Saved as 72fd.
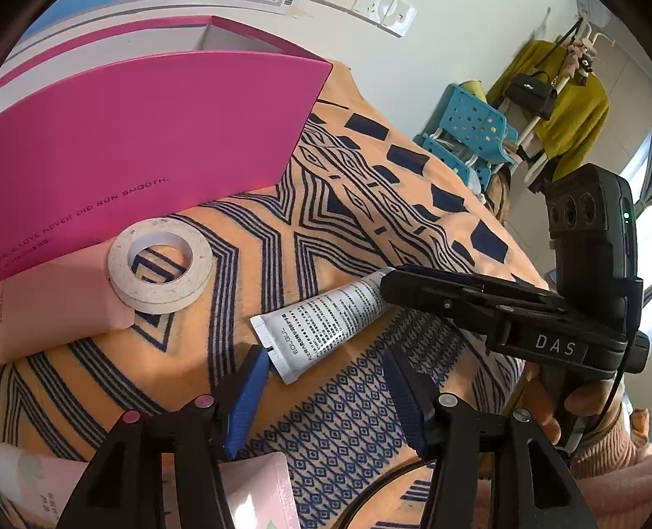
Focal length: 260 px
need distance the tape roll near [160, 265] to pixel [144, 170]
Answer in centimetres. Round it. About 5 cm.
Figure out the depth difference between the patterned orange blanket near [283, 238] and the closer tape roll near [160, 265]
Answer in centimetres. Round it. About 4 cm.
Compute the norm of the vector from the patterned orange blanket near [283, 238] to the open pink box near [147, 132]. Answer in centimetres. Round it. About 11 cm.
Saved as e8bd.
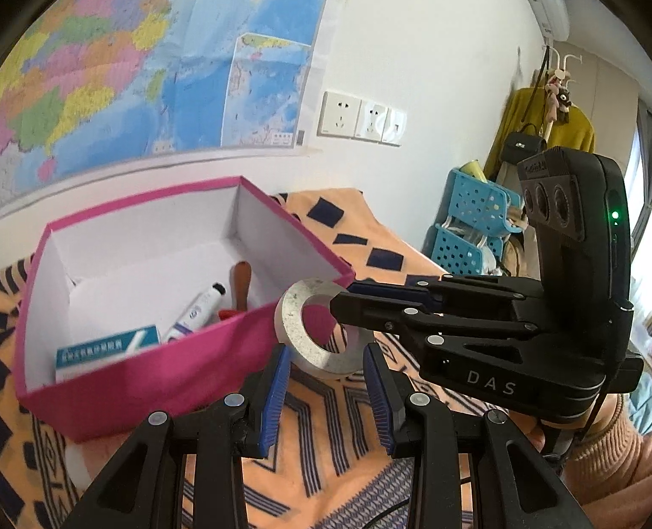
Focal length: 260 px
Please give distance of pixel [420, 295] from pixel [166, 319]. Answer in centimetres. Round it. About 26 cm.
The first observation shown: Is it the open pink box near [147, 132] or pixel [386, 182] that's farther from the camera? Pixel [386, 182].
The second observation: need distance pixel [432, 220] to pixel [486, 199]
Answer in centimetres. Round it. About 22 cm.
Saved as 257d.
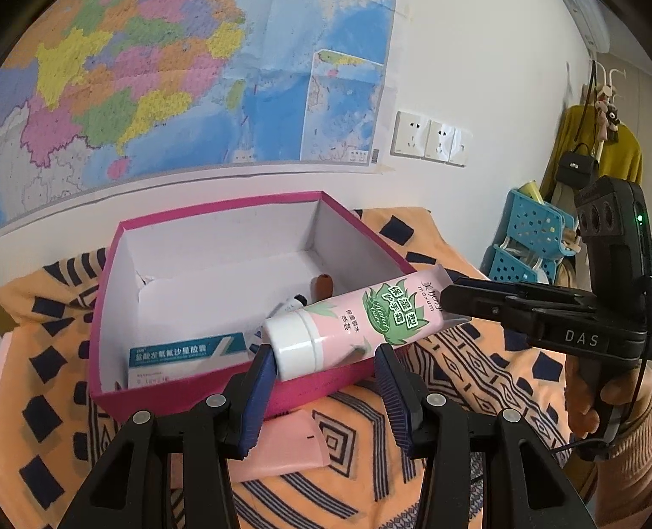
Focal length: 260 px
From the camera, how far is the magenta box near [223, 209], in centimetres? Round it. About 32 cm.
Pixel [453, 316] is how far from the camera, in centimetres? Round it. About 16 cm.
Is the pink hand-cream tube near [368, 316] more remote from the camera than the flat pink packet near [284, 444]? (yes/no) No.
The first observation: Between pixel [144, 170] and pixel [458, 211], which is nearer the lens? Pixel [144, 170].
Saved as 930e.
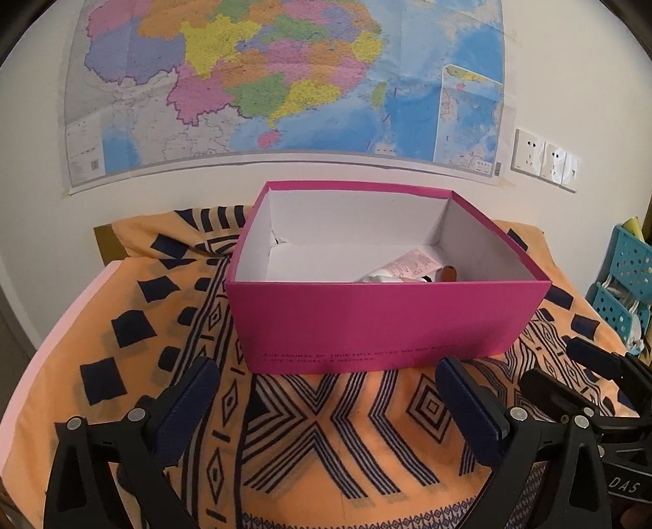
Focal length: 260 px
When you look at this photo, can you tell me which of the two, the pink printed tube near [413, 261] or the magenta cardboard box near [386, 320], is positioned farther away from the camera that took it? The pink printed tube.
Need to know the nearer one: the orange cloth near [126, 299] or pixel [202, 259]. The orange cloth near [126, 299].
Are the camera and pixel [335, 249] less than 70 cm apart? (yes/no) Yes.
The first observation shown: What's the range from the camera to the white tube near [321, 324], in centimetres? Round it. About 13 cm.
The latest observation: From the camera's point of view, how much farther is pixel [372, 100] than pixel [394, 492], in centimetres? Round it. About 22 cm.
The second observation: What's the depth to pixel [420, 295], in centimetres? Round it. About 15 cm.
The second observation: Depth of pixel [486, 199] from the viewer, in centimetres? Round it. About 72 cm.
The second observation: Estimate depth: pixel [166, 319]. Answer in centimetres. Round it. About 26 cm.
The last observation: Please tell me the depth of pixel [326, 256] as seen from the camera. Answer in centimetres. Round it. About 39 cm.
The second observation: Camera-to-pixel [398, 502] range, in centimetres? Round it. About 14 cm.
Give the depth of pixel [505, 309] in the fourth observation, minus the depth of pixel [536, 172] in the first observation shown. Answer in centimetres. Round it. -59 cm.
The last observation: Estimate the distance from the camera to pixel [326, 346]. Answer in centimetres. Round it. About 20 cm.
